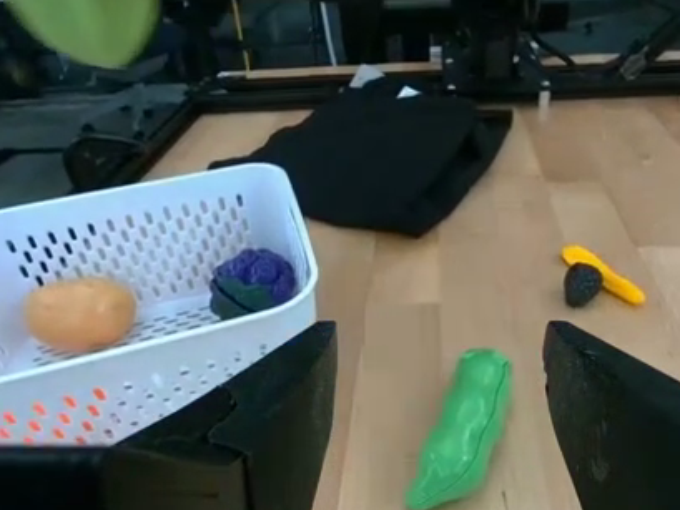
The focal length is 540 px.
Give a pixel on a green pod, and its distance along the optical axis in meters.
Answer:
(463, 429), 0.229 meters

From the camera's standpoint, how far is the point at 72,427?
0.230 meters

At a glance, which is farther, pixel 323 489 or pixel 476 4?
pixel 476 4

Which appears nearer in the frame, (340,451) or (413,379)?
(340,451)

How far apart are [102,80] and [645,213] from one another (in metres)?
3.308

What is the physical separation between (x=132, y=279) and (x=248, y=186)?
0.096 meters

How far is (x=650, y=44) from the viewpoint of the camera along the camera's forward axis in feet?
1.836

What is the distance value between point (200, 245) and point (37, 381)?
0.510ft

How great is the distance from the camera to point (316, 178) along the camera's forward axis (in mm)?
471

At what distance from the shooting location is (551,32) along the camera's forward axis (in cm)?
81.7

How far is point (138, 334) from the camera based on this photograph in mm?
346

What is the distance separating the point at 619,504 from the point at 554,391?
23 mm

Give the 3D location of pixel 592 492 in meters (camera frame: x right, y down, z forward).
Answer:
(0.040, 0.037, 0.081)

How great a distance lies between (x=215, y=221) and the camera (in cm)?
35.0

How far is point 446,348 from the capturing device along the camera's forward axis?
0.306m

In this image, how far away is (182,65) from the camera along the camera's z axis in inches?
121.95

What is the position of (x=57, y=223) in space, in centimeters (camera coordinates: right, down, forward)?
(-16.3, -1.8, 32.9)

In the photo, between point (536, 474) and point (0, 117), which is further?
point (0, 117)
